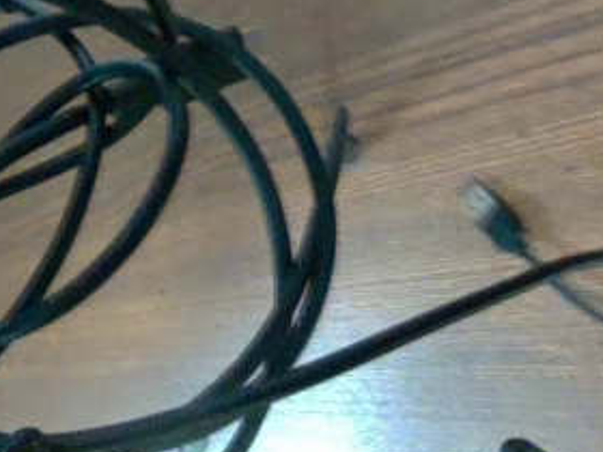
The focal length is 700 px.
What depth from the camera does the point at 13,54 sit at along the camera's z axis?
1.695 feet

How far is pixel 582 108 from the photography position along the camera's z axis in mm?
265

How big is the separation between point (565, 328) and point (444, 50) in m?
0.125

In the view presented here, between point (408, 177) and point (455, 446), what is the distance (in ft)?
0.423

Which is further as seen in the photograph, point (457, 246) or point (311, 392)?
point (311, 392)

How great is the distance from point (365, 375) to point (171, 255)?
152 mm

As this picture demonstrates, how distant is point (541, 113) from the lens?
0.276 metres

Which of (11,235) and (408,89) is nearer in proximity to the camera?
(408,89)

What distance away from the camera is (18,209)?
0.558 m

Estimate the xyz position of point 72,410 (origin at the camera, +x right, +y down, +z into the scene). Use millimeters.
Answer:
(-186, 149, 563)

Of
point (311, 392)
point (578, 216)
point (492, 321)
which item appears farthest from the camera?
point (311, 392)

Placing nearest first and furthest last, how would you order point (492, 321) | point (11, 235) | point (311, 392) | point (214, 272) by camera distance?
point (492, 321) < point (311, 392) < point (214, 272) < point (11, 235)

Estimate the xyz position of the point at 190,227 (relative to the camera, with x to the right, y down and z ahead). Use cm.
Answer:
(-6.7, 0.1, 42.3)

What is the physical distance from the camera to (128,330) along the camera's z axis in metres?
0.488

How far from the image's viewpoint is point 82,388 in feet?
1.790

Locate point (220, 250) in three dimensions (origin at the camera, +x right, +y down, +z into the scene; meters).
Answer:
(-0.048, 0.014, 0.410)

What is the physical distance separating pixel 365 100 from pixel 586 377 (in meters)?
0.153

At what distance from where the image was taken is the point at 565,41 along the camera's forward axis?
264mm

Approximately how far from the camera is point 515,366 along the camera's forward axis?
0.304 metres

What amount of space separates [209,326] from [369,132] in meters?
0.172

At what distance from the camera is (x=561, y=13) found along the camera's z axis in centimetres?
26.3

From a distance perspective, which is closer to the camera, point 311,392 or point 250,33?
point 250,33
